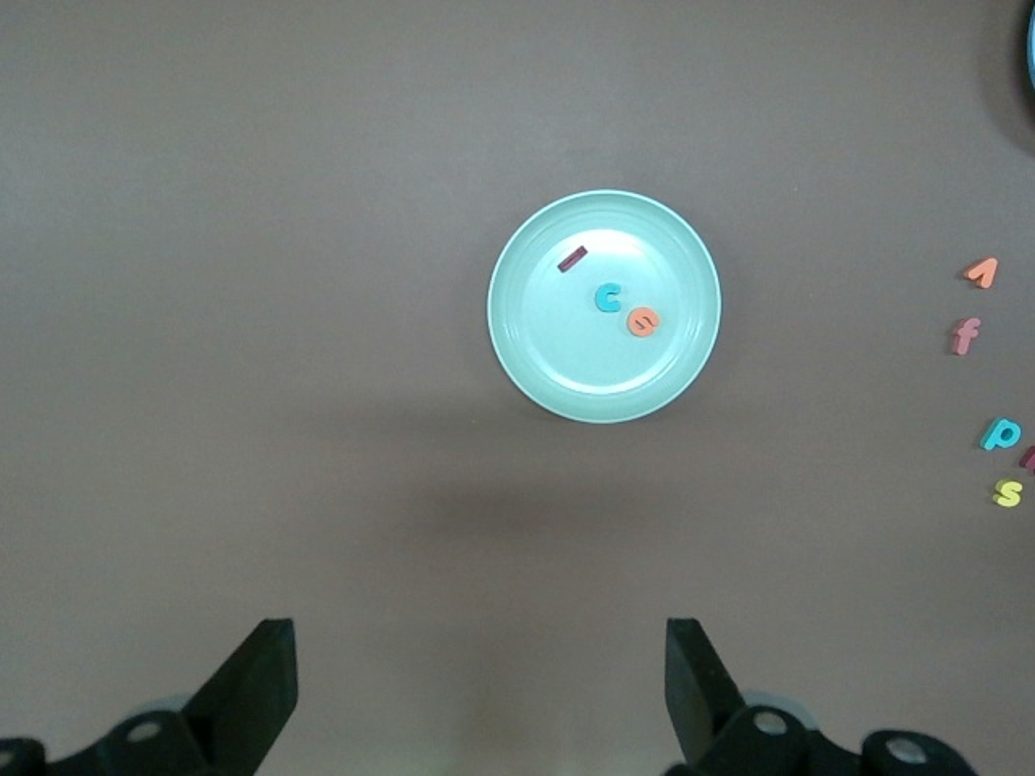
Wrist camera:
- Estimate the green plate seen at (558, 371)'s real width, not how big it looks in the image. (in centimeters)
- 19.7 centimeters
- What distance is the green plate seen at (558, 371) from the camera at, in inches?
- 22.0 inches
